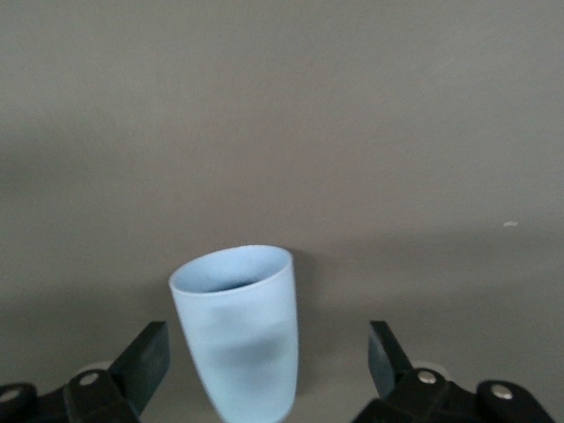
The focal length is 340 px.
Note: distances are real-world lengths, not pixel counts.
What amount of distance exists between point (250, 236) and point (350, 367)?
0.441 ft

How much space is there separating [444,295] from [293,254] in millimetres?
126

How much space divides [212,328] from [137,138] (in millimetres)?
153

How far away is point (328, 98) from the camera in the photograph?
258mm

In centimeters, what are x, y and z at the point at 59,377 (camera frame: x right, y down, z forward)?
(-18.4, 13.5, 27.6)

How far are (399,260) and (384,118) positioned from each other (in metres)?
0.111

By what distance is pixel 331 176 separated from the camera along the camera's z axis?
0.263m

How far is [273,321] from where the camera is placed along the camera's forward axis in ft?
0.729

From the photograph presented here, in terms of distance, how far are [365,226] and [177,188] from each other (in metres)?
0.149

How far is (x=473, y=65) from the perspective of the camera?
25.7cm

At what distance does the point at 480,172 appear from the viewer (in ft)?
0.868

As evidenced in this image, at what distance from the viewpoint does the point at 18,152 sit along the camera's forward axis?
259mm

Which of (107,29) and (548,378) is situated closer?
(107,29)

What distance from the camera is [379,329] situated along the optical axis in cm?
13.9

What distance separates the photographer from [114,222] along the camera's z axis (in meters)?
0.265

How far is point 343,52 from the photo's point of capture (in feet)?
0.837

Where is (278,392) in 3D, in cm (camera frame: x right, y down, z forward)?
(-0.4, 12.6, 23.7)

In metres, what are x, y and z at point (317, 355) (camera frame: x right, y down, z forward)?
(0.027, 0.116, 0.276)

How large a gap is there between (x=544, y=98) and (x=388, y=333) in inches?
9.58

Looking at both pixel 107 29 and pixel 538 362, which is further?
pixel 538 362
